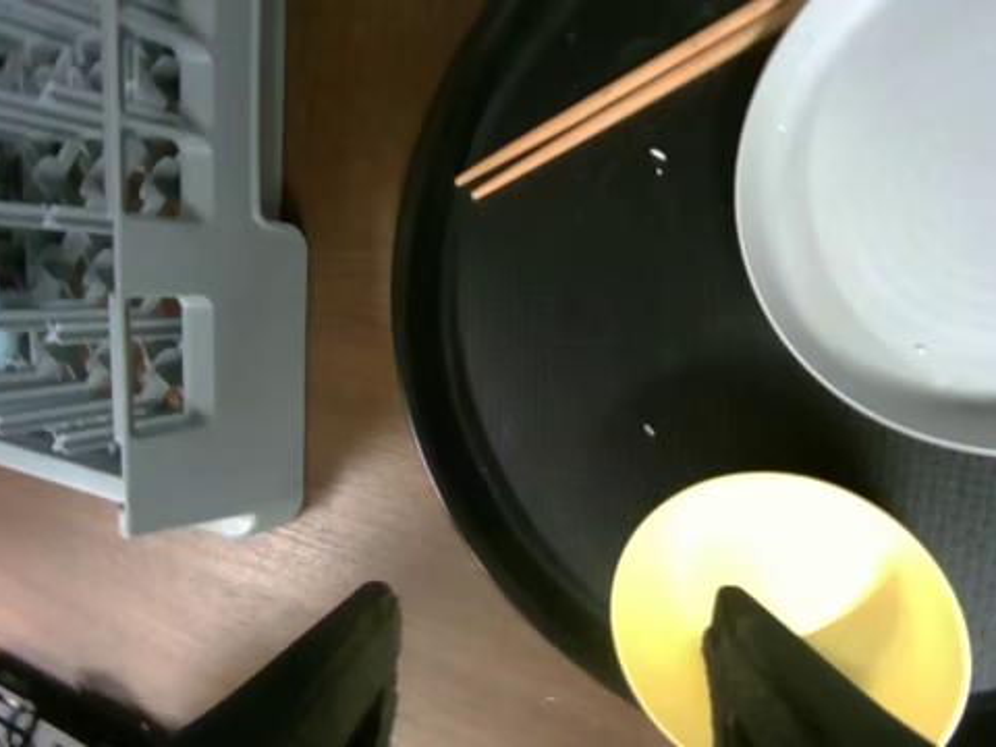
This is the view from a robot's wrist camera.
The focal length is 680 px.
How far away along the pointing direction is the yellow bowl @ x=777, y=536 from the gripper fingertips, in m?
0.148 metres

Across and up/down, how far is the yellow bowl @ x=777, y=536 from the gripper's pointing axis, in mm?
91 millimetres right, 102 millimetres down

